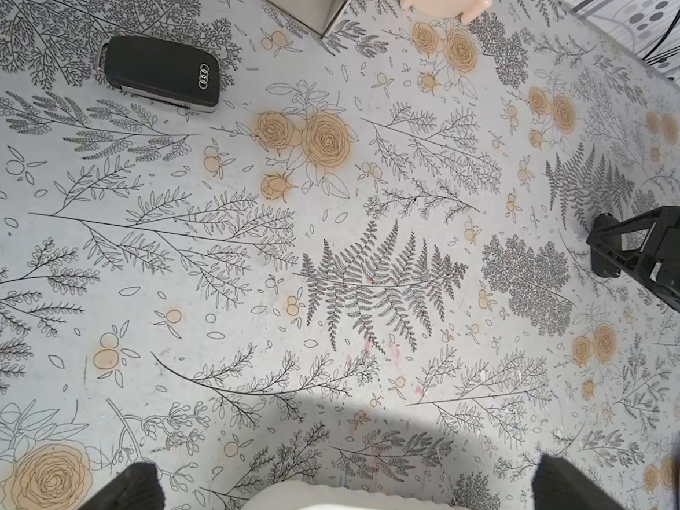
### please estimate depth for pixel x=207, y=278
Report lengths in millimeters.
260mm.

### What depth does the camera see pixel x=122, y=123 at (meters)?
0.246m.

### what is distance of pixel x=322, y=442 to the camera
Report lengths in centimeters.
28.5cm.

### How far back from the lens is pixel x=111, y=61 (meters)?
0.231m.

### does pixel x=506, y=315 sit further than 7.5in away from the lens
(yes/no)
Yes.

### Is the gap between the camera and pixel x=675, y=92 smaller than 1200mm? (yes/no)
Yes.

